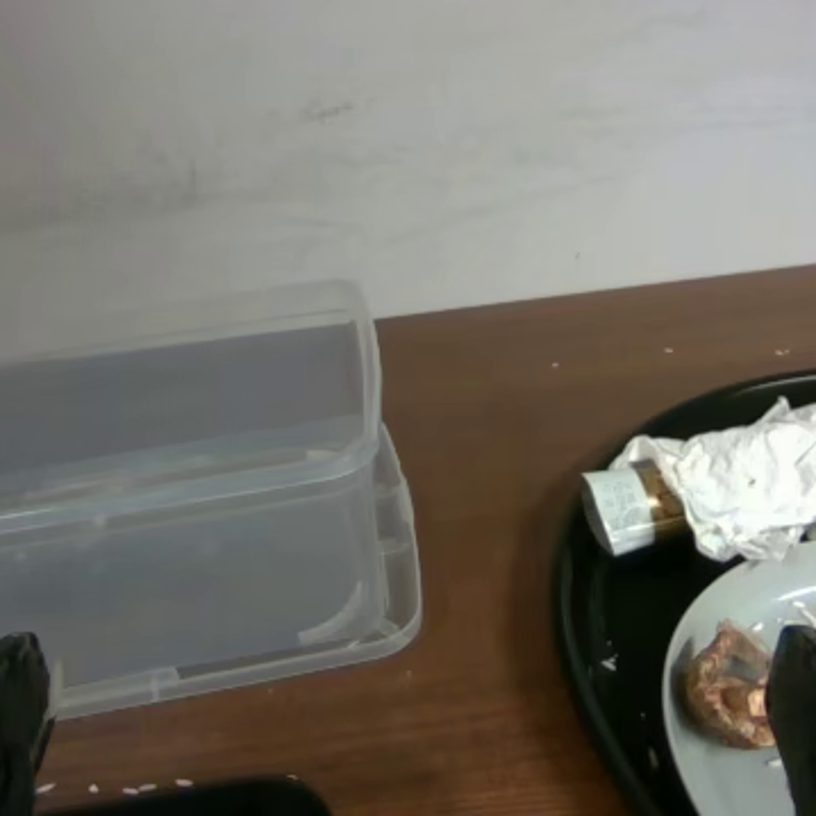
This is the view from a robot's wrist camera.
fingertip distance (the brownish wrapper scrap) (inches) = 10
